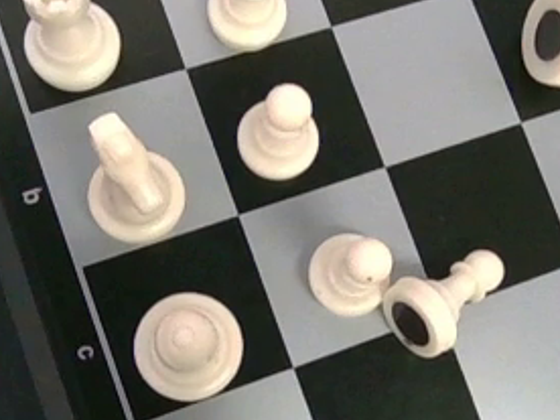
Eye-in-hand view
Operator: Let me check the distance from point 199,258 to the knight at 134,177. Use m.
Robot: 0.030 meters
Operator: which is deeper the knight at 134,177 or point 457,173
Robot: point 457,173
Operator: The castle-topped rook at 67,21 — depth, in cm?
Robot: 13.8 centimeters
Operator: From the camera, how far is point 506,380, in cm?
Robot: 15.5 centimeters
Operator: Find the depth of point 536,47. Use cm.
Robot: 16.5 centimeters
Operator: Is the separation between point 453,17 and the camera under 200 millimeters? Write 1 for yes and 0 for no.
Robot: 1
